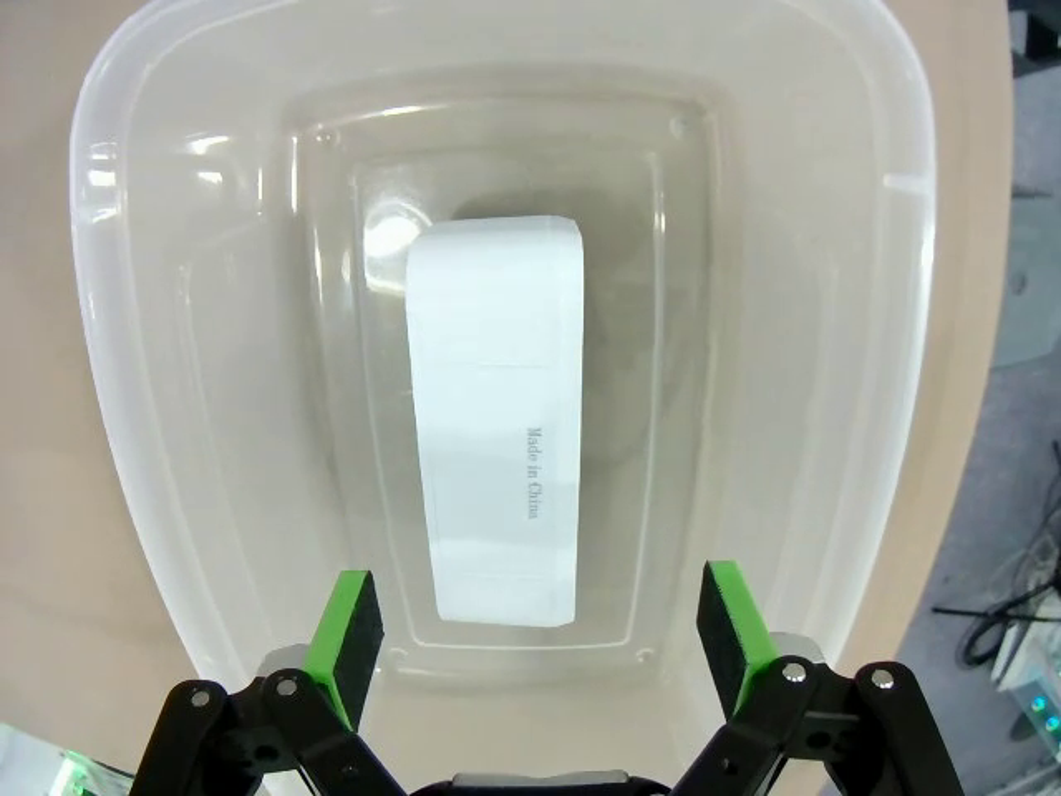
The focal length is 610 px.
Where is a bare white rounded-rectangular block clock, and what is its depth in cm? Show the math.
Pixel: (496, 415)
Edges: (415, 422), (581, 422)
Size in the image = 581 - 415 = 166 px
Real size ≈ 4.6 cm
Distance from the camera = focal length · real size / size in the image = 610 · 4.6 / 166 = 16.9 cm
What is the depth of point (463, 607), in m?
0.194
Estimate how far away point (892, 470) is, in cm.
13.8
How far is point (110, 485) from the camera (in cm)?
26.7
